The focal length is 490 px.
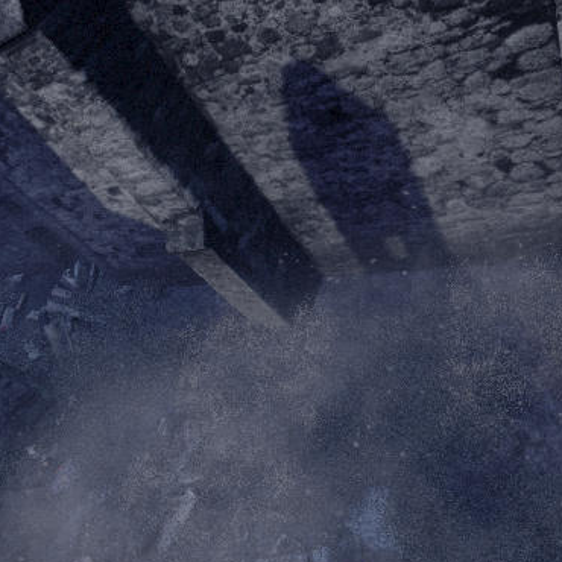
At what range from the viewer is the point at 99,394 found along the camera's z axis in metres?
8.04

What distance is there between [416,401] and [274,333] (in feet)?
8.20

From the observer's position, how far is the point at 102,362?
354 inches

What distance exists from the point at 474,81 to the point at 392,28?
87 centimetres

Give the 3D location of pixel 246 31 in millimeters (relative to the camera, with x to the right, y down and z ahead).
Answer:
(-298, -2316, 4550)

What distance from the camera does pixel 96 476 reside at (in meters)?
7.01

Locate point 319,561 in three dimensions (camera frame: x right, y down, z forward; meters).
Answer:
(0.42, 2.91, 5.03)

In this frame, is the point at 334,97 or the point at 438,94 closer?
the point at 438,94

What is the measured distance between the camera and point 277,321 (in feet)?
22.2

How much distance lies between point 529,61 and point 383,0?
131 cm

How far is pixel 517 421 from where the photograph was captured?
4.83 m

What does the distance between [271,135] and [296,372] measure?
3.04 m

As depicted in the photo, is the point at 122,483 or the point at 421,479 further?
the point at 122,483

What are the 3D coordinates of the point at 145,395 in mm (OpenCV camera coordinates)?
(-2051, 1766, 7709)

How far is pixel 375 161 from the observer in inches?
209

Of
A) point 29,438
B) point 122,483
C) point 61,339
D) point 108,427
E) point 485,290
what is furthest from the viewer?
point 61,339

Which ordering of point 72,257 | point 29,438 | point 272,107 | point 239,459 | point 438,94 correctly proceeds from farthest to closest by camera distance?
point 72,257
point 29,438
point 239,459
point 272,107
point 438,94

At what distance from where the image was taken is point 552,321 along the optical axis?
4822 mm

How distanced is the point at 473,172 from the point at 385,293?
2.28 m

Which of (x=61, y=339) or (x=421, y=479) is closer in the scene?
(x=421, y=479)

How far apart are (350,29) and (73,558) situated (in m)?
6.69

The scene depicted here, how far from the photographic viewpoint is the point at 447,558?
14.0 feet

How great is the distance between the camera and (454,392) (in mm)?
4950
